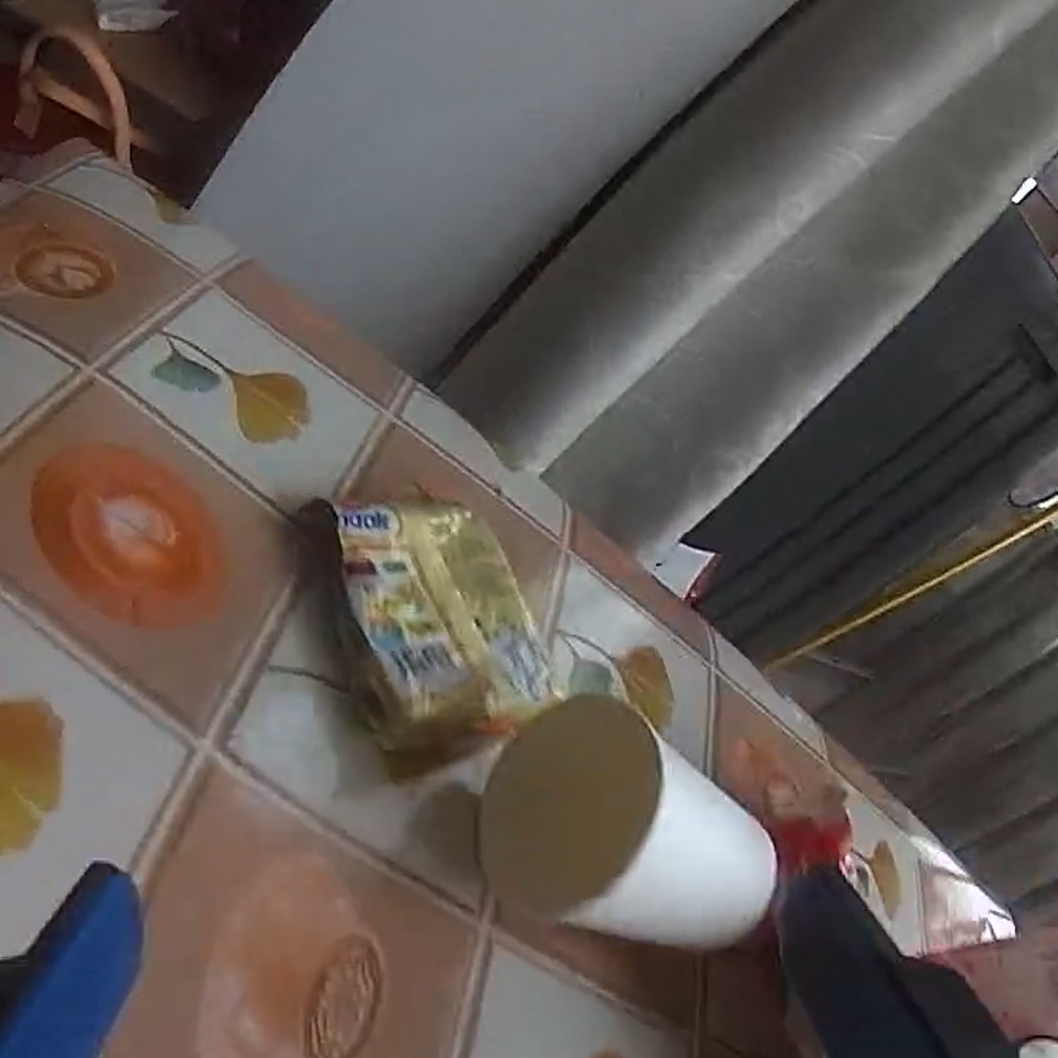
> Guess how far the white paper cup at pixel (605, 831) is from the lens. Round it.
Roughly 24 cm.
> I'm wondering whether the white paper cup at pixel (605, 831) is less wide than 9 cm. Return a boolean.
true
